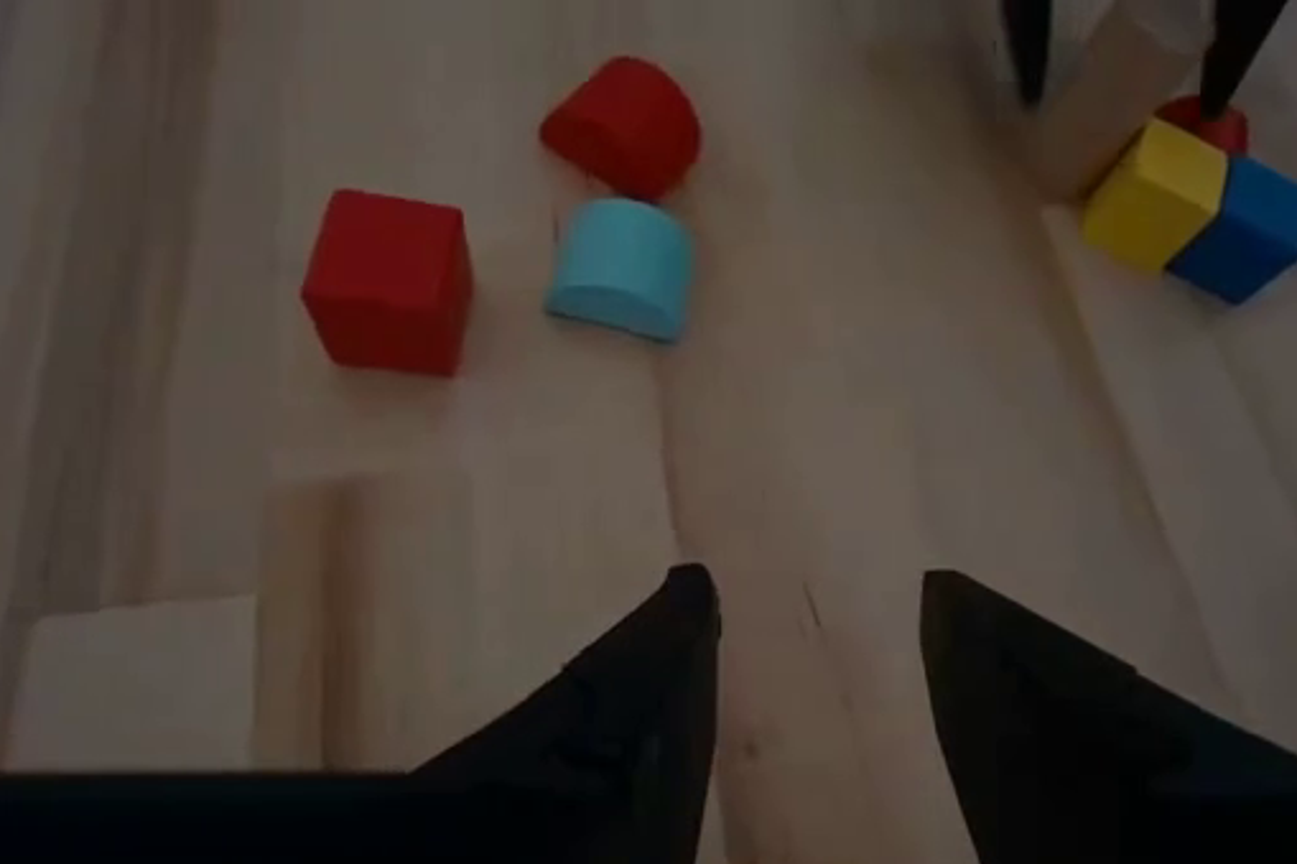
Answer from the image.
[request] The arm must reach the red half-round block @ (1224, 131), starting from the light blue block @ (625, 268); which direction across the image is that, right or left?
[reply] right
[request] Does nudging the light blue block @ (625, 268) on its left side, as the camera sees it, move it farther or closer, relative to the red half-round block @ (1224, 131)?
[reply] closer
